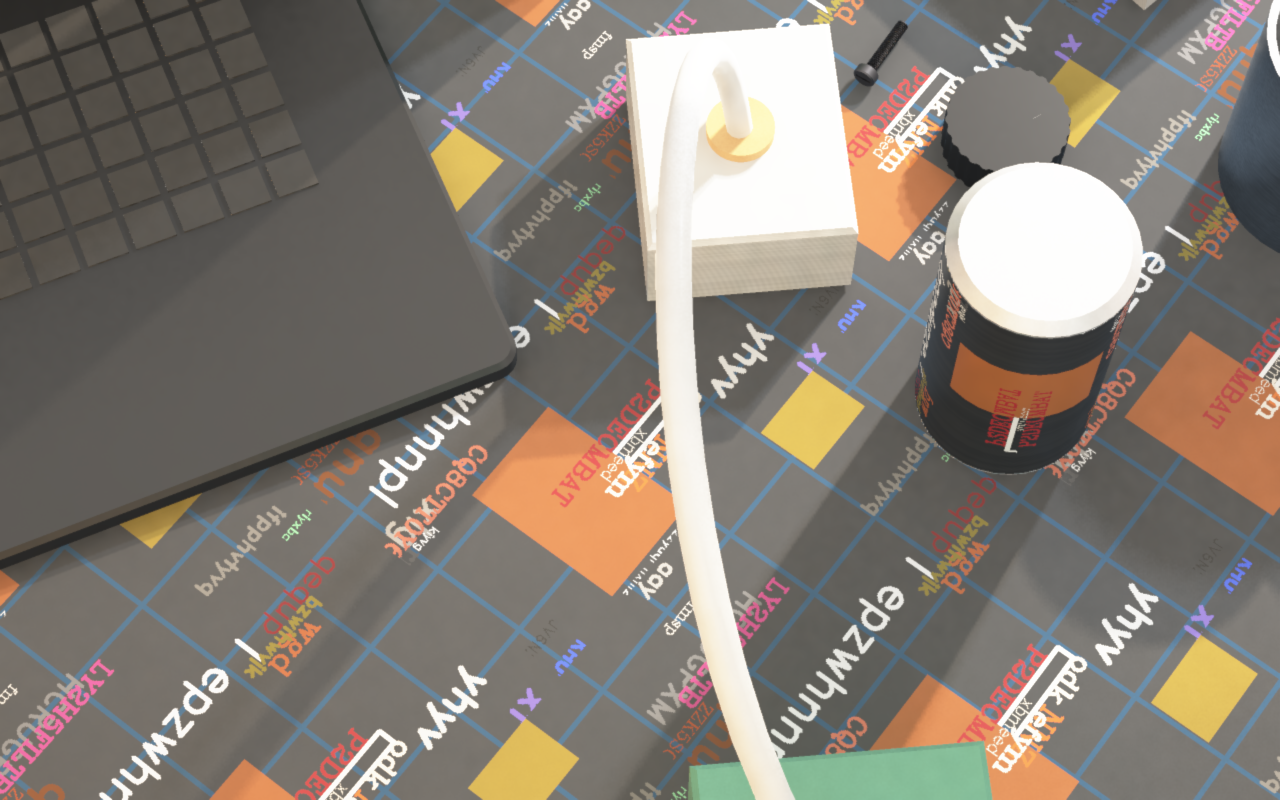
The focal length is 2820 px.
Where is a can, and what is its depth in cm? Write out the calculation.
Position in the image: (1025, 316)
Opposite edges: (932, 299), (1118, 338)
Size in the image = sqrt((1118 - 932)^2 + (338 - 299)^2) = 190 px
Actual size ≈ 6.4 cm
Distance = focal length * actual size / size in the image = 2820 * 6.4 / 190 = 95.0 cm
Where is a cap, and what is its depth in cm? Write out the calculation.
Position in the image: (1003, 123)
Opposite edges: (942, 136), (1066, 105)
Size in the image = sqrt((1066 - 942)^2 + (136 - 105)^2) = 128 px
Actual size ≈ 5.0 cm
Distance = focal length * actual size / size in the image = 2820 * 5.0 / 128 = 110.2 cm
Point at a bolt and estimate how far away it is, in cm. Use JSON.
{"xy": [879, 56], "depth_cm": 110.4}
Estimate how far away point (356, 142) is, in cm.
108.1
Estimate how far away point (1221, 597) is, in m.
1.015
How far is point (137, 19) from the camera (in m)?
1.103
